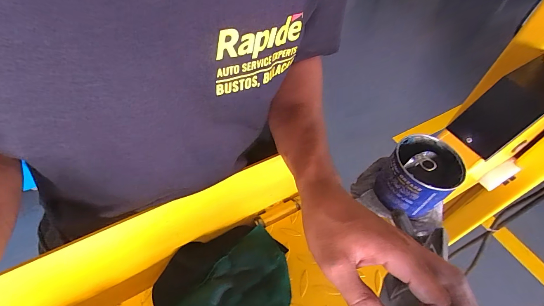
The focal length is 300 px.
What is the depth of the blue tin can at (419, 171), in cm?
47.0
